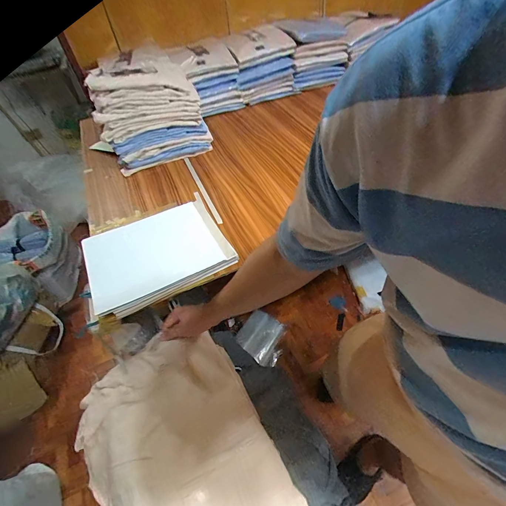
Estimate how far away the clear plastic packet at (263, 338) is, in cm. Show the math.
Endpoints: (243, 324), (281, 353)
Physical size ≈ 22.3 cm
Apparent size = √((281 − 243)² + (353 − 324)²) = 48 px
Focal length ≈ 290 px
Depth = focal length × physical size ÷ apparent size = 290 × 22.3 ÷ 48 = 134.7 cm
